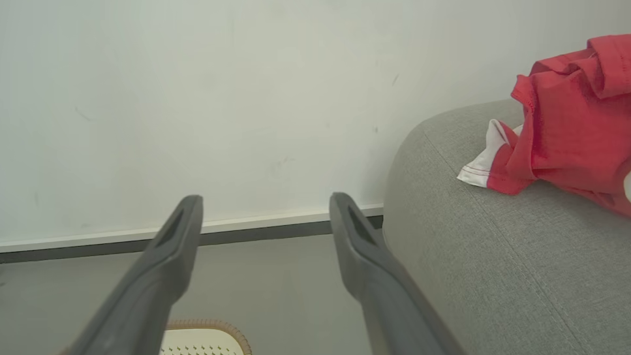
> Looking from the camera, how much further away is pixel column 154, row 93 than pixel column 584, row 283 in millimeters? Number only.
325
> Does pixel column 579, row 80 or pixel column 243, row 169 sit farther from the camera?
pixel column 243, row 169
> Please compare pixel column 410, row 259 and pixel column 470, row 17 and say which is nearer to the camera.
pixel column 410, row 259
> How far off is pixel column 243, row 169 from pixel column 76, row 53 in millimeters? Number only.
357
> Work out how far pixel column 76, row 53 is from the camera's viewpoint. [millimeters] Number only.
520
